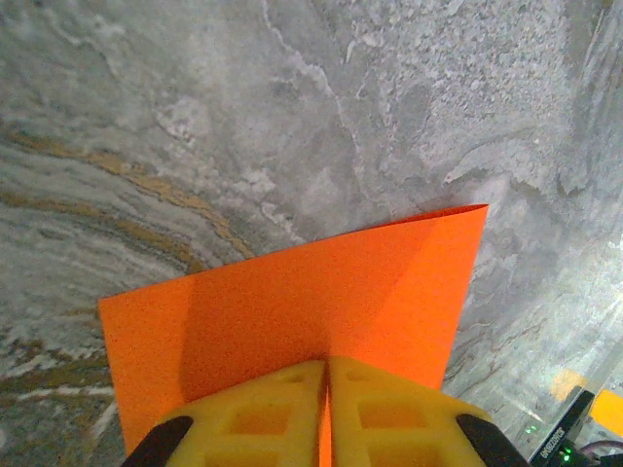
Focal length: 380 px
Give the depth of the spot at column 348, row 242 relative to the camera.
1: 56 mm
2: 82 mm
3: 38 mm
2
Straight-line distance, the spot at column 372, row 127 to the spot at column 189, row 351?
1: 118 mm
2: 80 mm
3: 54 mm
4: 37 mm
3
How far off is the spot at column 180, row 349 from whoever took this picture?
1: 30 mm
2: 64 mm
2
How distant is the spot at column 352, row 433 from the spot at column 230, row 393?
25 mm
How far does the camera sit from the spot at column 372, row 127?
1: 76 mm
2: 114 mm
3: 51 mm
4: 34 mm
1
